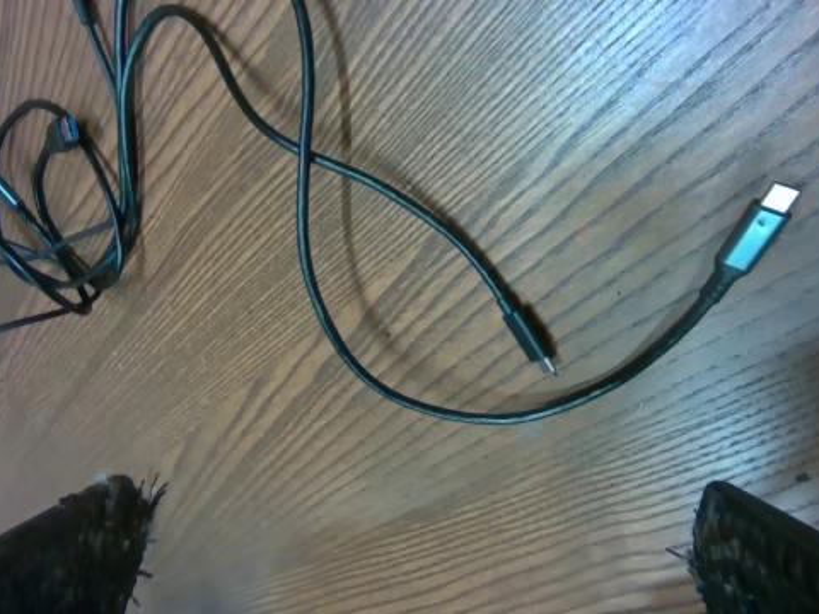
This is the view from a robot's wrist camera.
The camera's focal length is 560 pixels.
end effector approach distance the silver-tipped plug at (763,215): 8.6cm
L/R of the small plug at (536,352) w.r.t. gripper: Right
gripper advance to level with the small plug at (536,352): 12.3cm
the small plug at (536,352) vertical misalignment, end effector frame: 3.9cm down
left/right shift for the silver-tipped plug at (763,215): 9.7cm to the right
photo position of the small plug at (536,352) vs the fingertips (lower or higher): Higher
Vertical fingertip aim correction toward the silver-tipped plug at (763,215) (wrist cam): Up
